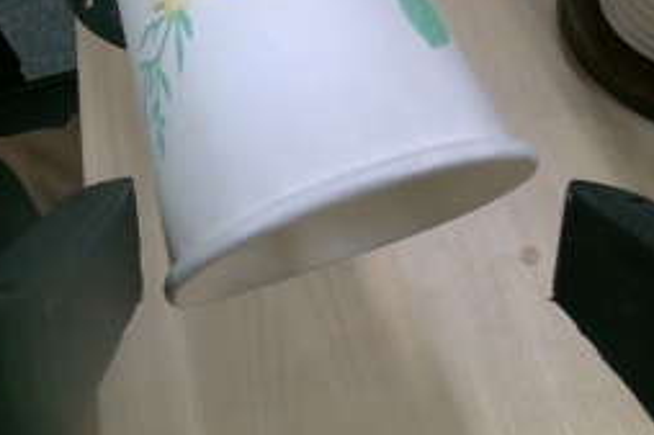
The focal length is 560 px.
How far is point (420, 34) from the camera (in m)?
0.079
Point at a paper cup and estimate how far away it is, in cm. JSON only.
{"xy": [330, 140], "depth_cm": 6.7}
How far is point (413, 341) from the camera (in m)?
0.177
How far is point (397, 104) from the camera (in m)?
0.070
